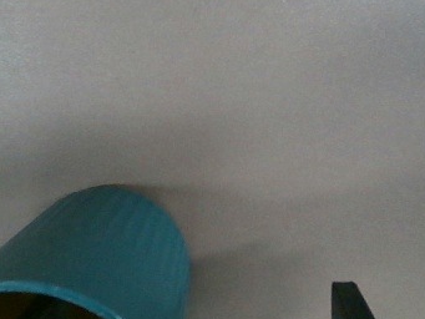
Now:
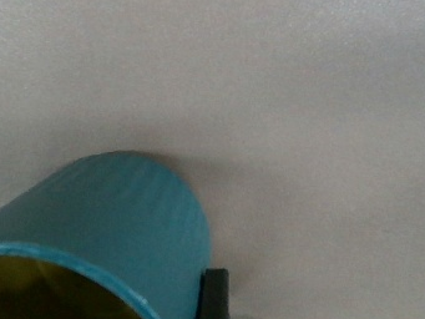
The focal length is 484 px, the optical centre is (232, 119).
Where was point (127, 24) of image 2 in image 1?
[97, 124]
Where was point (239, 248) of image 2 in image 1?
[208, 311]
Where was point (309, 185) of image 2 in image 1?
[266, 254]
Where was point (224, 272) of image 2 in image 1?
on the gripper
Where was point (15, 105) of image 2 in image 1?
[4, 198]
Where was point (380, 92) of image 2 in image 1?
[324, 171]
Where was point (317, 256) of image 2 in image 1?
[277, 315]
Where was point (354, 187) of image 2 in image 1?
[306, 254]
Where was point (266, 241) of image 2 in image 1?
[231, 304]
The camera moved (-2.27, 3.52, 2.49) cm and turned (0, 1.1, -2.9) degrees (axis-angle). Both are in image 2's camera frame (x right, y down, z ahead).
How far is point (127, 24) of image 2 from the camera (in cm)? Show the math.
Match in image 1: (97, 124)
Lens distortion: small
Corrected for the turn = (97, 124) rotated by (0, -1.1, 2.9) degrees = (87, 117)
Disparity in y = 117 - 24 = 93 px
Pixels from centre = 117 - 119 = -2 px
Depth = (focal length · move down - pixels from centre · move ahead) / disparity = (484 · 3.52 - (-2) · 2.49) / 93 = (1703.68 - (-4.98)) / 93 = 1708.66 / 93 = 18.4 cm
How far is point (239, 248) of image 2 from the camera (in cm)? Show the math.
Match in image 1: (208, 311)
Lens distortion: small
Corrected for the turn = (208, 311) rotated by (0, -1.1, 2.9) degrees = (189, 310)
Disparity in y = 310 - 248 = 62 px
Pixels from centre = 310 - 119 = 191 px
Depth = (focal length · move down - pixels from centre · move ahead) / disparity = (484 · 3.52 - 191 · 2.49) / 62 = (1703.68 - 475.59) / 62 = 1228.09 / 62 = 19.8 cm
